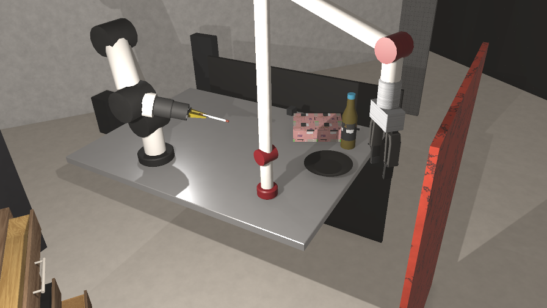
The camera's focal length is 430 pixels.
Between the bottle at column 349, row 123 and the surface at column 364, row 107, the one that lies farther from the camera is the surface at column 364, row 107.
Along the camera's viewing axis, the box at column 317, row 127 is 1.80 metres out.
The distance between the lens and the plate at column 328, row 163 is 1.67 metres.
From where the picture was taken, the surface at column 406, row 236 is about 2.48 metres away.
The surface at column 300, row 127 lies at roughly 1.81 metres from the camera.
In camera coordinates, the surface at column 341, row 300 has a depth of 2.10 metres.
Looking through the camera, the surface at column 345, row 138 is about 1.74 metres away.
